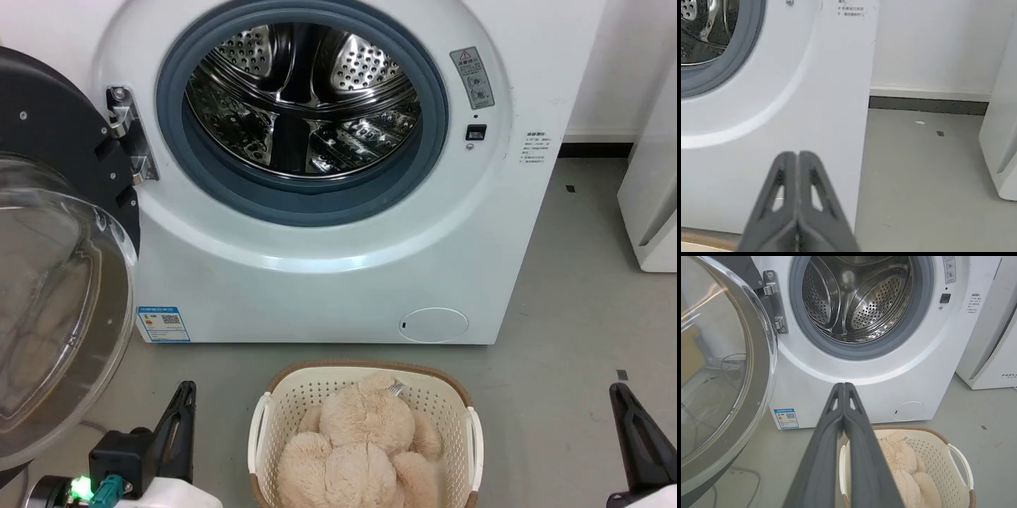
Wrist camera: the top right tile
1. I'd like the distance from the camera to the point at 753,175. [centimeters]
57 cm
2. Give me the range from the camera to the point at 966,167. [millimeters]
917 mm
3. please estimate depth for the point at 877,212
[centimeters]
79 cm
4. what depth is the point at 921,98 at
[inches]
42 in
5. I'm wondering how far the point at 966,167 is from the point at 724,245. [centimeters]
61 cm
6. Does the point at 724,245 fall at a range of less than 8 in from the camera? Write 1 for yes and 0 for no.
0
